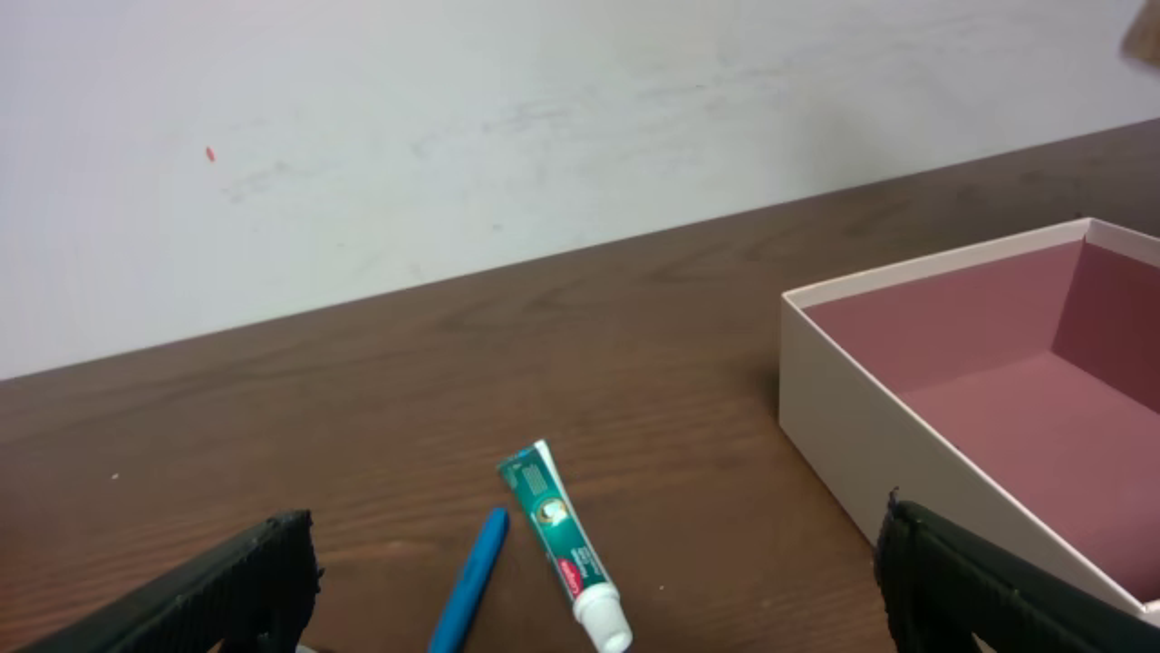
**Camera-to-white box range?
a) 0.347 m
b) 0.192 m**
a)

